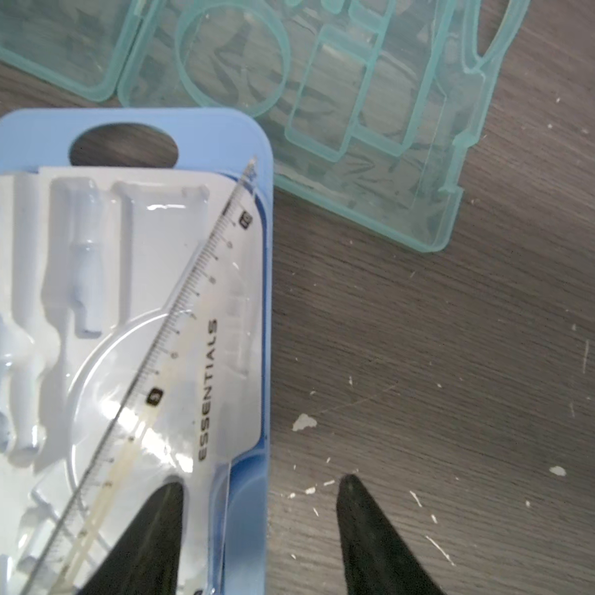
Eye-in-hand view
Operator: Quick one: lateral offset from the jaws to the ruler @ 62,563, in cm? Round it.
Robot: left 7 centimeters
